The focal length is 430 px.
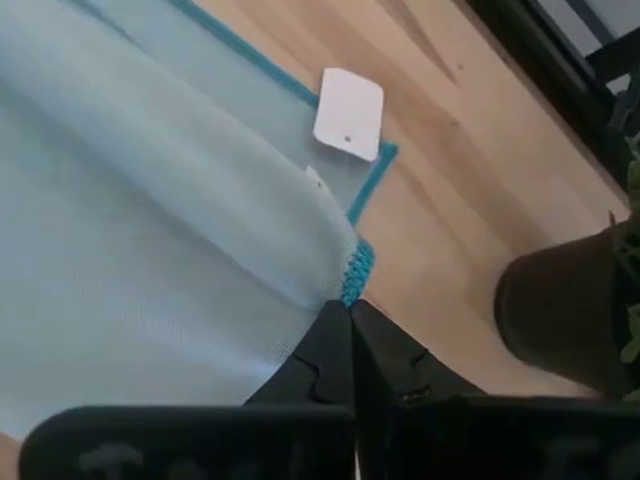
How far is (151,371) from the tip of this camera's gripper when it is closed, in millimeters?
108

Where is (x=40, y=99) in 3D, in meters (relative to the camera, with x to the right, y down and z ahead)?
(-0.115, -0.058, 0.171)

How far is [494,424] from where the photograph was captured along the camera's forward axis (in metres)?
0.038

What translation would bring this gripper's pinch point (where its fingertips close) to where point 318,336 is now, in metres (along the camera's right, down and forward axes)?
(-0.005, -0.001, -0.026)

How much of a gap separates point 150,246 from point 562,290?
18.5 cm

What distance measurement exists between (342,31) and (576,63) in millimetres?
148

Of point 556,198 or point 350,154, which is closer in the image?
point 350,154

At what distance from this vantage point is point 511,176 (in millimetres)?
261

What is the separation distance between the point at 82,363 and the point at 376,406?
146 mm

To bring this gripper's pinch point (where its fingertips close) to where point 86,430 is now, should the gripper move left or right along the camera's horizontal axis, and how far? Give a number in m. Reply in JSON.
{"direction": "left", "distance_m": 0.024}

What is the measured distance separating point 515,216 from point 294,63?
0.153 metres

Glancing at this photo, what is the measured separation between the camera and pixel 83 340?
0.562 feet

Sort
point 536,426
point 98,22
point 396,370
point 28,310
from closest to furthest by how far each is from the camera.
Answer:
1. point 536,426
2. point 396,370
3. point 28,310
4. point 98,22

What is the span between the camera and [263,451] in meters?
0.036

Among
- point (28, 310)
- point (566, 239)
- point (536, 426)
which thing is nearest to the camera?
point (536, 426)

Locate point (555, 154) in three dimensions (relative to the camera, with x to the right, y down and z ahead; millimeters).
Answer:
(146, -53, 275)

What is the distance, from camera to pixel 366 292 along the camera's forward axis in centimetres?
22.0

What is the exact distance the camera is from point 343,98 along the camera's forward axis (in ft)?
0.751

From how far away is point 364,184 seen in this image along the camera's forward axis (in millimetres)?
228

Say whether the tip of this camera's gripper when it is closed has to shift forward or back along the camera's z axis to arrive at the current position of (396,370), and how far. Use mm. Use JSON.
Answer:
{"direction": "back", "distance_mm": 40}

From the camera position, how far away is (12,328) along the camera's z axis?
164mm

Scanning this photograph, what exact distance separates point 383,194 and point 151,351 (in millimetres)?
137

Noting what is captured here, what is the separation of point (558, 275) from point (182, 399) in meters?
0.179

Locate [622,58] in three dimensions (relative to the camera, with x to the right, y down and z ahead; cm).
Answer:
(18.3, -11.0, 27.1)

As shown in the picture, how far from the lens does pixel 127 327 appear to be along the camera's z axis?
0.580 feet

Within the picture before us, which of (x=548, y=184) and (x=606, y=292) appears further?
(x=548, y=184)
